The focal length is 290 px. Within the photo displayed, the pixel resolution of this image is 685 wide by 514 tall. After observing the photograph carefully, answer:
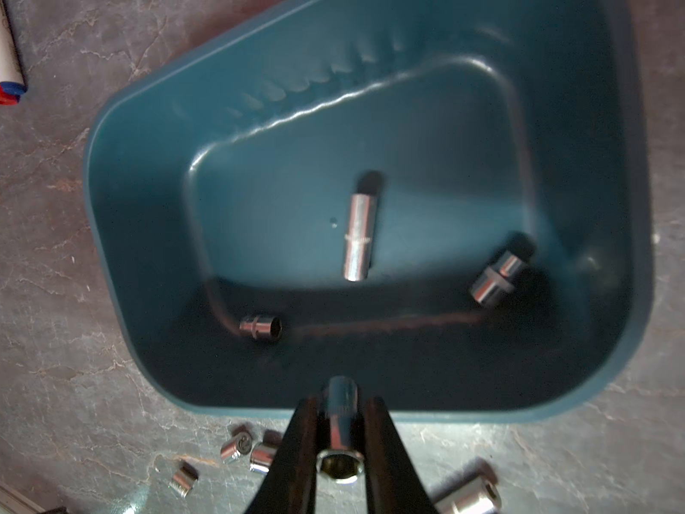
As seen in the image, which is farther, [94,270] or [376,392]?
[94,270]

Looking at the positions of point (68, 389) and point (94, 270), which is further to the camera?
point (68, 389)

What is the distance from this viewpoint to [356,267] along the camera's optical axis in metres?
0.170

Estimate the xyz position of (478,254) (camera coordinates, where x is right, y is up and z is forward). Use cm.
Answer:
(7.6, 0.1, 16.3)

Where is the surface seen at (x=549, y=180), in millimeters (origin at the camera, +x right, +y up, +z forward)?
(98, 34, 138)

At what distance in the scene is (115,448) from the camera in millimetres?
309

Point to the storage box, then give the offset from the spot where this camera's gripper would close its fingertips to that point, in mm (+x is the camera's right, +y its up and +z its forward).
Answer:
(132,177), offset (-129, 95, 80)

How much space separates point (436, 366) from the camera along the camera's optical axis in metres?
0.145

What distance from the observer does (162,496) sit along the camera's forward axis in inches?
11.76

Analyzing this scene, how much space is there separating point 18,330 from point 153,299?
29.0 cm

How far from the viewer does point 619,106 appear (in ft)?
0.280

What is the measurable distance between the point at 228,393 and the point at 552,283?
7.09 inches

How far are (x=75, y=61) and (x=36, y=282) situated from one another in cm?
21.5

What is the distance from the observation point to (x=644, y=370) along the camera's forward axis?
0.154 meters

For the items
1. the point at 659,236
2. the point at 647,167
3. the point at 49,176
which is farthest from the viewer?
the point at 49,176

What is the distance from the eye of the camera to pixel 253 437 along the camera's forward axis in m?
0.246

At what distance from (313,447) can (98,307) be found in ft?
0.989

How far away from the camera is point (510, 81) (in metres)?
0.141
